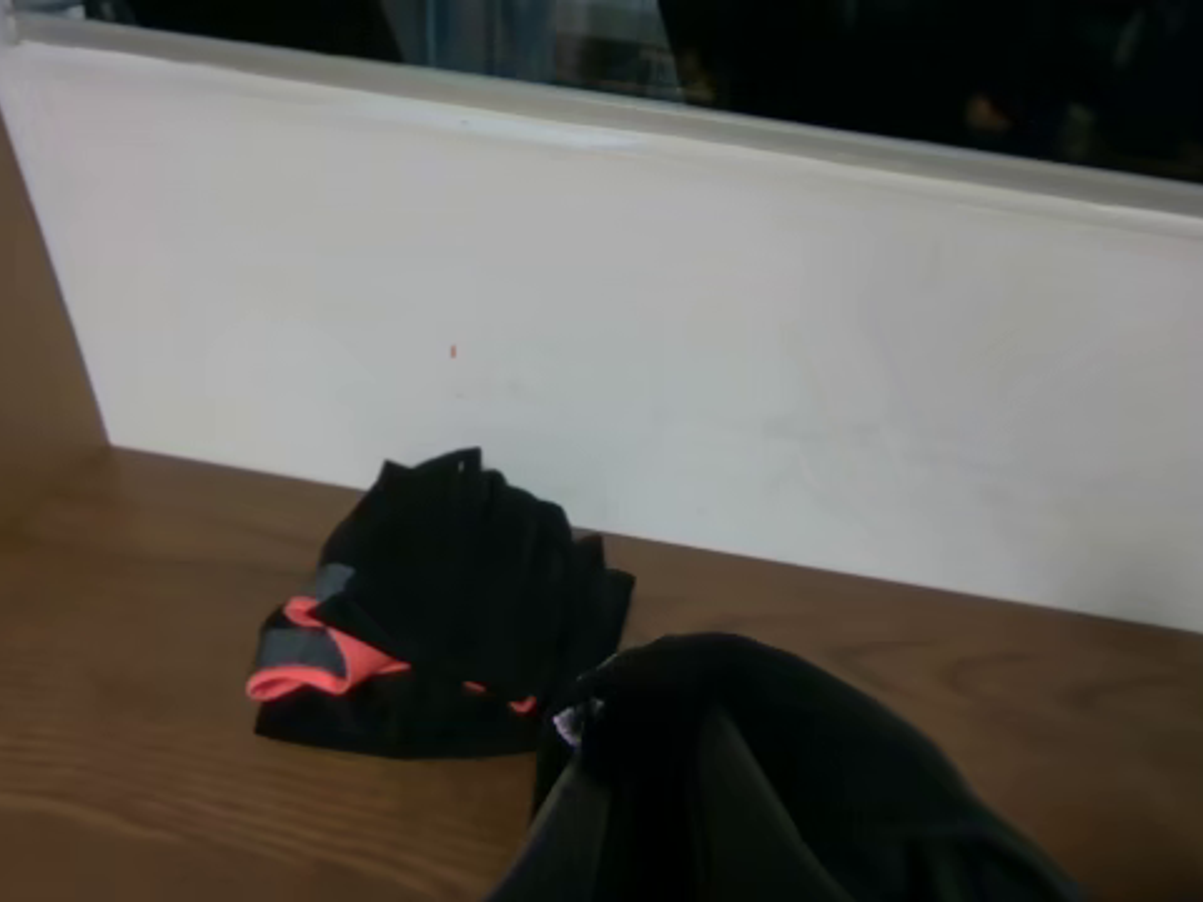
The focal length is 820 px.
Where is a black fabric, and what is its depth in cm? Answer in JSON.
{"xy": [482, 597], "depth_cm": 54.9}
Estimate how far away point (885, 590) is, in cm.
75.5
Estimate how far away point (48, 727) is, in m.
0.549
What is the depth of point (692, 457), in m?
0.715
